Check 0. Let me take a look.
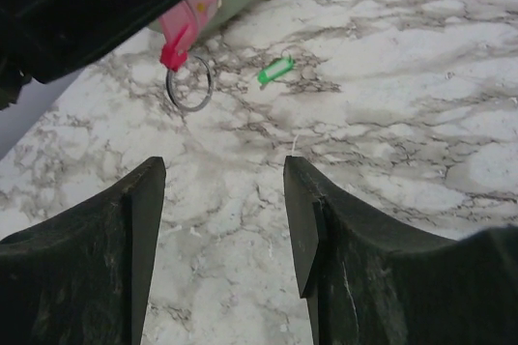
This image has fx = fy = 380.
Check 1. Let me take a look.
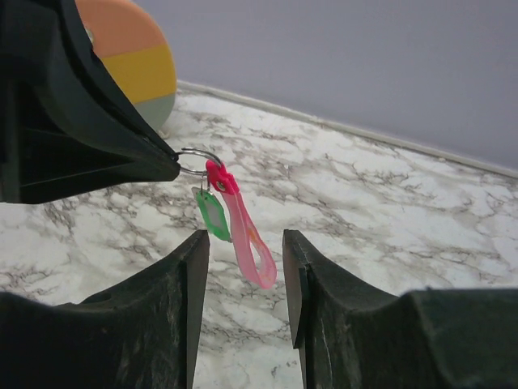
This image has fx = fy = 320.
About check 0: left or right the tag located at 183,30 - Left
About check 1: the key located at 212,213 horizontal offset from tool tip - 2.4 cm left
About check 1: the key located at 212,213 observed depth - 21.0 cm
